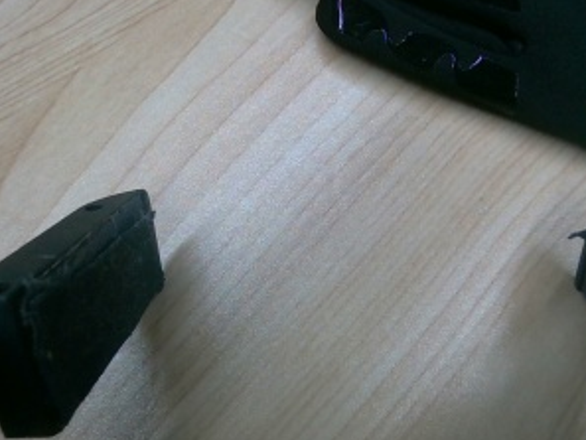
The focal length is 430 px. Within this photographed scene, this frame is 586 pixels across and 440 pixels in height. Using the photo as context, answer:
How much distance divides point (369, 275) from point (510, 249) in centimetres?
3.3

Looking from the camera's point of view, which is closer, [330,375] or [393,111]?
[330,375]

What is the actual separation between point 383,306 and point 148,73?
0.090 meters

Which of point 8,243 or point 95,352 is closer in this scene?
point 95,352

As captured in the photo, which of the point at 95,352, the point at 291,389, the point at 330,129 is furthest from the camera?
the point at 330,129

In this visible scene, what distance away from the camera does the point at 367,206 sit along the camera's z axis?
10.2cm

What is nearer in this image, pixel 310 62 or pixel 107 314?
pixel 107 314

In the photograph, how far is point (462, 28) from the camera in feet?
0.348

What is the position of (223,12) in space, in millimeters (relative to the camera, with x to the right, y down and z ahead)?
(-20, -62, 129)

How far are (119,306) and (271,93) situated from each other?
0.224ft

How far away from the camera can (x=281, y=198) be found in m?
0.105

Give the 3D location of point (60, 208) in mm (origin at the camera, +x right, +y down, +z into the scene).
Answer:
(-56, -3, 110)

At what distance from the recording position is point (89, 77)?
125 mm

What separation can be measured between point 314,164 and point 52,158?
0.067 metres

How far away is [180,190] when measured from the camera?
4.28 inches

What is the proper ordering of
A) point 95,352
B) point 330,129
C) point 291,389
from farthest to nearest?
point 330,129
point 291,389
point 95,352

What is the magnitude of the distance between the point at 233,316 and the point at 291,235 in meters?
0.022

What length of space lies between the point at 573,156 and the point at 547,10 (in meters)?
0.037

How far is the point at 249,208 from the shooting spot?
105 millimetres

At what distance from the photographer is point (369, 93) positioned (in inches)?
4.48

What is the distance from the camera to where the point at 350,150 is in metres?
0.108

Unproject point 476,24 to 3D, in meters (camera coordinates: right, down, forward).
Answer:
(0.047, -0.051, 0.105)

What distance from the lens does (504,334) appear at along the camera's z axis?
8.8 centimetres
